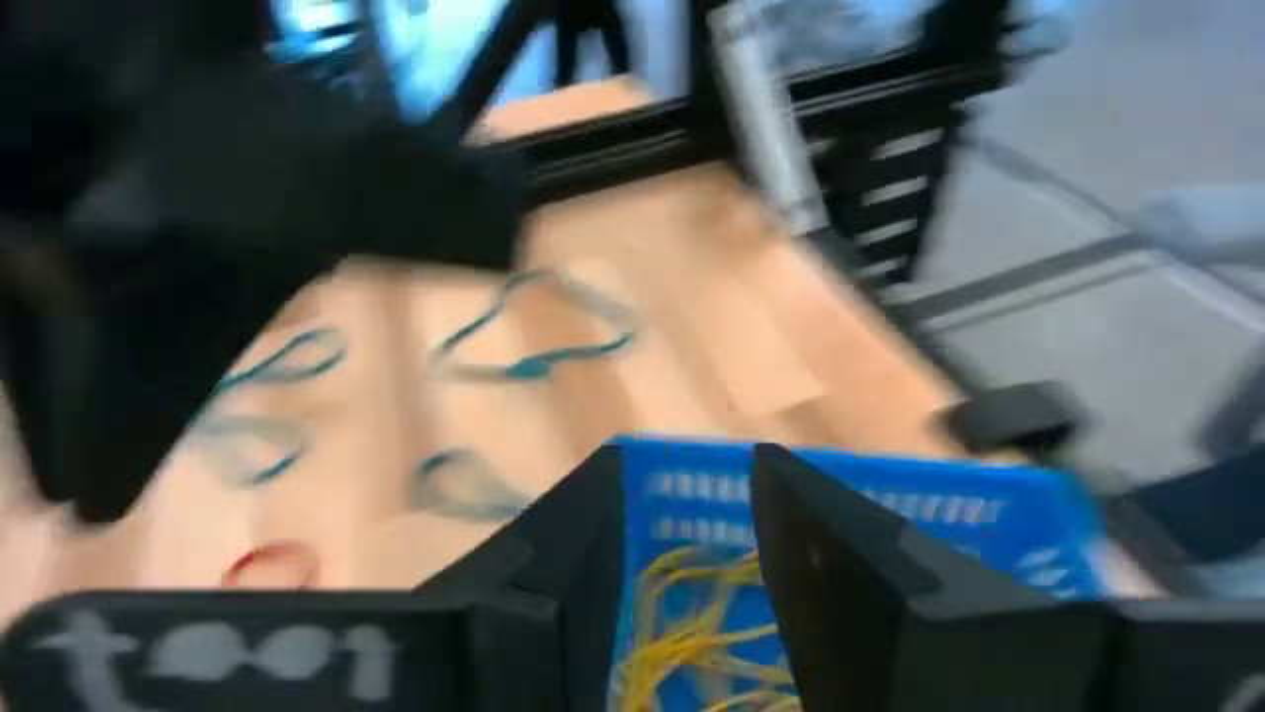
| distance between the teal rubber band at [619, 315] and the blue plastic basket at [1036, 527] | 22.5 cm |
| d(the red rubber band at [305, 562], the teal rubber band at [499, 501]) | 8.3 cm |
